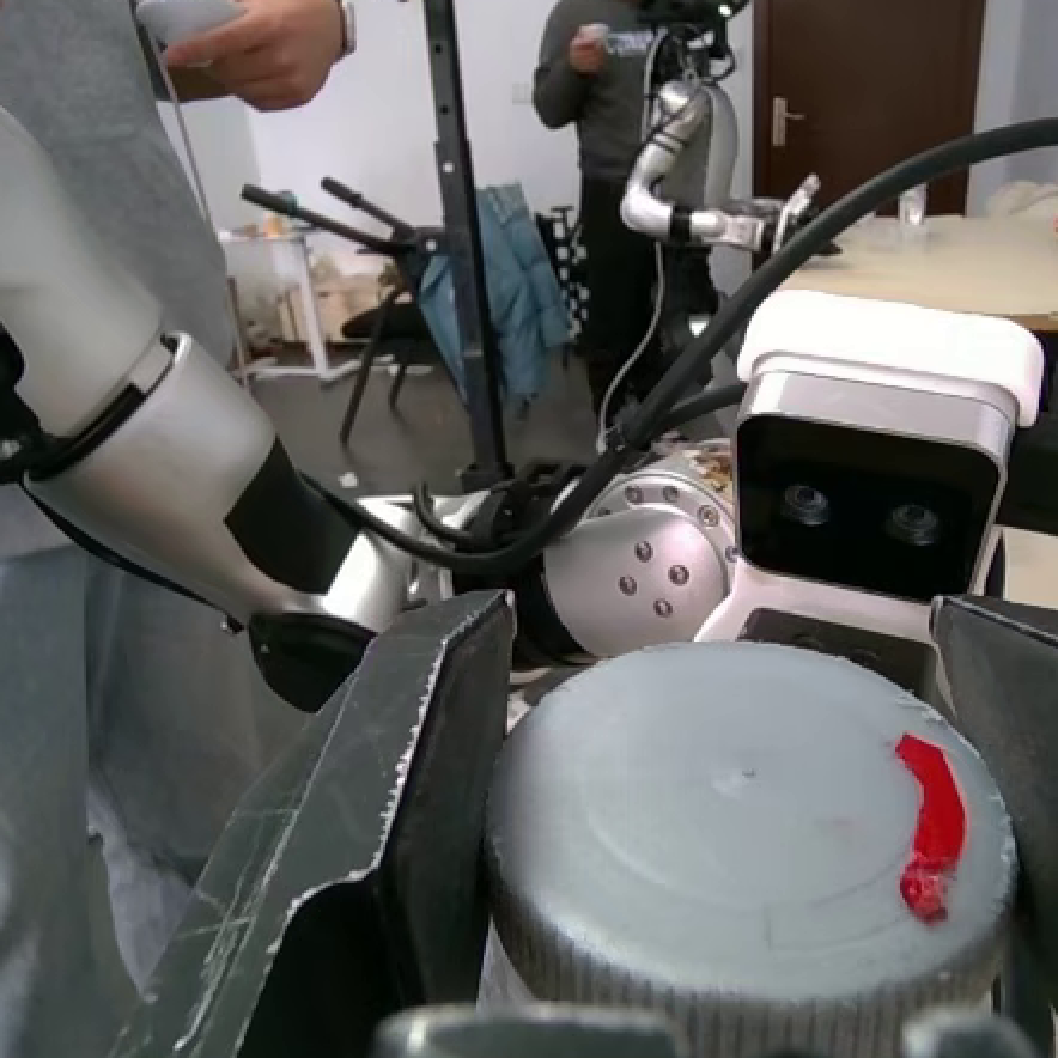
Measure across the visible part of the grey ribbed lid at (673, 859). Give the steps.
Physical span ≈ 4.2 cm
Endpoints: (486, 854), (1014, 869)
Span in pixels = √((1014 - 486)² + (869 - 854)²) = 528 px
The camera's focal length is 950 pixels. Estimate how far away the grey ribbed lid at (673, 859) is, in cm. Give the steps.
Depth = focal length · physical span / span in pixels = 950 · 4.2 / 528 = 7.6 cm
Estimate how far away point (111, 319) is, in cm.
25.9
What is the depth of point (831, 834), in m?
0.076
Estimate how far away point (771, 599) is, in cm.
17.3
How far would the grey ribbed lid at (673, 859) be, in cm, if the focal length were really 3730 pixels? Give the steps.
Depth = focal length · physical span / span in pixels = 3730 · 4.2 / 528 = 29.7 cm
